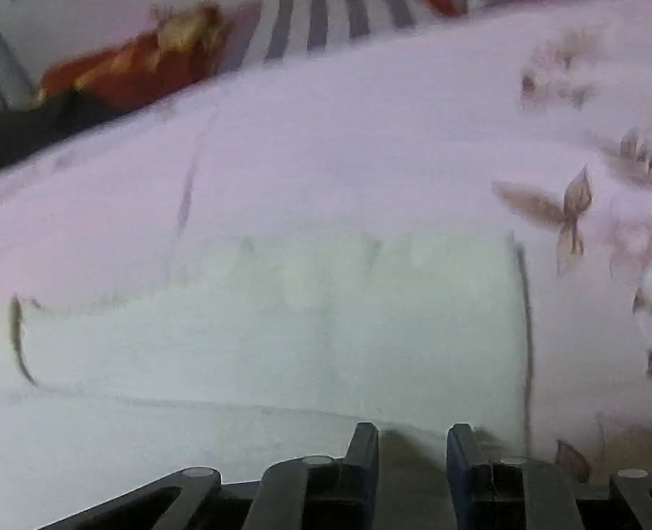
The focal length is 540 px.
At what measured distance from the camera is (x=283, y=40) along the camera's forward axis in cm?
124.2

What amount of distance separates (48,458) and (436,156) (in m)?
0.244

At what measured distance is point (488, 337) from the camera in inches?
7.43

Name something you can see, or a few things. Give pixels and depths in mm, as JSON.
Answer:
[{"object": "striped cloth", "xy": [332, 14], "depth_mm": 1289}, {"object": "small garment", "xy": [281, 329], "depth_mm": 221}]

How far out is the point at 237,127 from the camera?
1.173ft

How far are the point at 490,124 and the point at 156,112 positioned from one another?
285mm

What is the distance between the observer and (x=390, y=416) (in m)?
0.178

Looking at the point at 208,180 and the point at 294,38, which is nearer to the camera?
the point at 208,180

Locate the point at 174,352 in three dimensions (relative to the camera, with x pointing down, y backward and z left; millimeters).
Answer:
(37, -230, 68)

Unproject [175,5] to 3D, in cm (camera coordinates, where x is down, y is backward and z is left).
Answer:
(-87.0, -162.4, 53.3)

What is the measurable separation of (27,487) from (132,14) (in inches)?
70.94

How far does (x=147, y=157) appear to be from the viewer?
371 millimetres

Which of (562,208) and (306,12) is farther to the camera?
(306,12)

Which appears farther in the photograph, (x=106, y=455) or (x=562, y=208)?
(x=562, y=208)

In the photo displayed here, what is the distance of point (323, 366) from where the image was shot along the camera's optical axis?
0.201 metres

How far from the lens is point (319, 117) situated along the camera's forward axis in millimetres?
336

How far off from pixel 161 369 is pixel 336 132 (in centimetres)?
17.3

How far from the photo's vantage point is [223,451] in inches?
7.37
